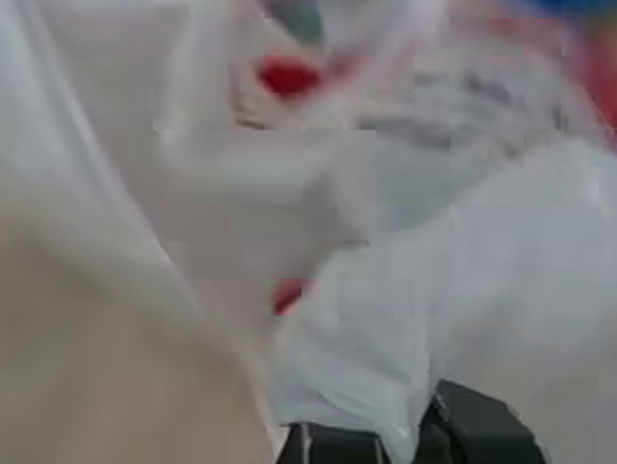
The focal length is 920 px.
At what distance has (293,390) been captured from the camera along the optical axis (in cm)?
8.1

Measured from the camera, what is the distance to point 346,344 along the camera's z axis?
0.09 meters

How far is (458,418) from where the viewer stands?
80 millimetres

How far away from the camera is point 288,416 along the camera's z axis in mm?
81

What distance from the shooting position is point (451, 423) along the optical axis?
80 millimetres
